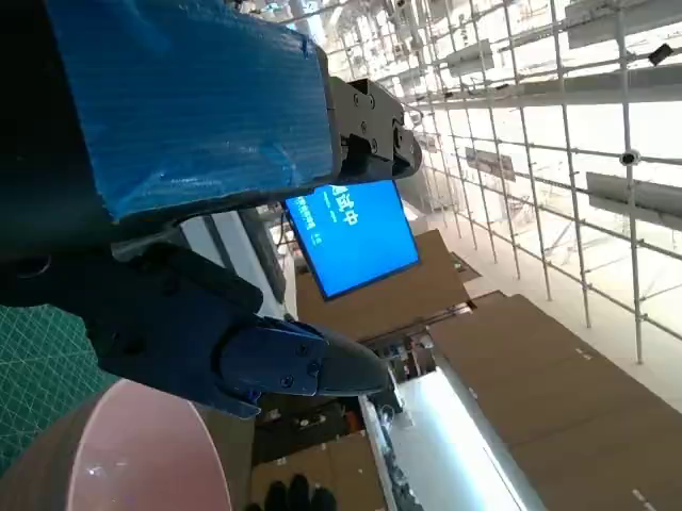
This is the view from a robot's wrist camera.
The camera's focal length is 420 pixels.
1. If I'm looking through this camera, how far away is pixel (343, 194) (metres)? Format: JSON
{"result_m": 1.26}
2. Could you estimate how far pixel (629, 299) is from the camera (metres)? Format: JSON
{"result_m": 3.19}
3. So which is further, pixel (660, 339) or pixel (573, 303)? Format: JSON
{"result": "pixel (573, 303)"}
